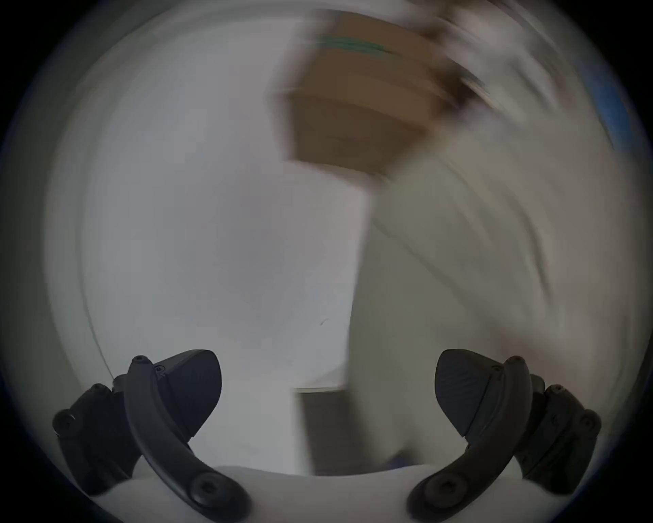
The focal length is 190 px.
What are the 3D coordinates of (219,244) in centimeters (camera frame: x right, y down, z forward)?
(-61.0, -10.0, 99.8)

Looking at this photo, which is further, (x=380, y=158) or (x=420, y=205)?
(x=380, y=158)

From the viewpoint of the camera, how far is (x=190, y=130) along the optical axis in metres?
0.844

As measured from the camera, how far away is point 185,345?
104.5 centimetres

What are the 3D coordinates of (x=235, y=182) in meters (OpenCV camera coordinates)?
(-0.514, -0.445, 0.954)

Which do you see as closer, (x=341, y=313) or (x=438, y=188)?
(x=438, y=188)

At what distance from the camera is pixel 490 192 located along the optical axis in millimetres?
255

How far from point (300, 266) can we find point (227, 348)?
74.8cm

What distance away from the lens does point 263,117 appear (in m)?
0.902

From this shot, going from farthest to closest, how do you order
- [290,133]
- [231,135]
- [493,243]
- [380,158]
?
[231,135], [380,158], [290,133], [493,243]

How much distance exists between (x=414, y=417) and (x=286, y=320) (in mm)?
866

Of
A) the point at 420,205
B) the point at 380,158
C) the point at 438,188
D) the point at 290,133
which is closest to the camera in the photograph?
the point at 438,188

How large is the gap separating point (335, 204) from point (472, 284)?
85.8cm

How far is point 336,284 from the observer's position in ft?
3.679

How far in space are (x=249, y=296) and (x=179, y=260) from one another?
51.6cm

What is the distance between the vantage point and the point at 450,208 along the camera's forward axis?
37.3cm

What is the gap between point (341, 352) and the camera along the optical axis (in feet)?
3.943

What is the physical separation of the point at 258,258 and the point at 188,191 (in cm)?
61.3

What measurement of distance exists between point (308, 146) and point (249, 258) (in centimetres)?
67.0

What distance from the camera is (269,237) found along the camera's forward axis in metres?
1.031

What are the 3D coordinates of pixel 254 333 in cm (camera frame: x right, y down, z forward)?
(-45.1, 44.6, 110.5)

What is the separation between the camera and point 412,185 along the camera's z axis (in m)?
0.537
